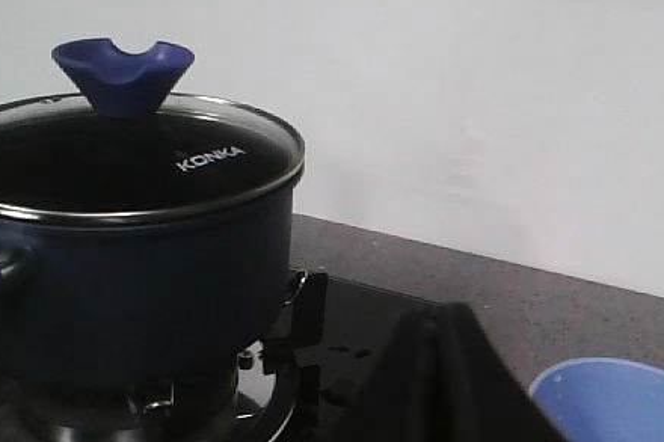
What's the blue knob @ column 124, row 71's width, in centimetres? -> Somewhere near 3.2 cm.
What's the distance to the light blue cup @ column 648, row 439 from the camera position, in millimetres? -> The camera is 316 mm from the light blue cup @ column 648, row 439.
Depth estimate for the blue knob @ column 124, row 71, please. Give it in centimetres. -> 34.3 cm.
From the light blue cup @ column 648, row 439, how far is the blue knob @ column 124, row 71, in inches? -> approx 11.1 in
